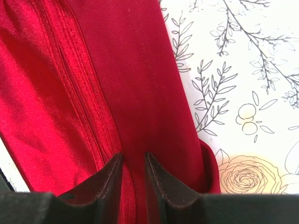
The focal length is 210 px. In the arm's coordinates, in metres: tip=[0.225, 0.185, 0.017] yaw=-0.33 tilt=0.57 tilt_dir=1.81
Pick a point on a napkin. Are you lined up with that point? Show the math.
Napkin: at (71, 80)
Spot straight below the gripper: (134, 155)
Offset right in the picture ~ -0.047 m
Offset up in the picture ~ 0.051 m
Picture right, in the arm's axes = (cos(yaw), sin(yaw)) = (cos(-0.33), sin(-0.33)) = (0.946, -0.324)
Picture up, in the arm's axes = (-sin(yaw), cos(yaw)) = (0.324, 0.946)
Move = offset right * picture right + offset up * picture up = -0.047 * (0.946, -0.324) + 0.051 * (0.324, 0.946) = (-0.028, 0.063) m
New position = tip + move = (0.225, 0.185) + (-0.028, 0.063) = (0.197, 0.248) m
Distance to move = sqrt((-0.028)**2 + 0.063**2) = 0.069 m
Lined up (within 0.02 m)? 0.069 >= 0.02, so no
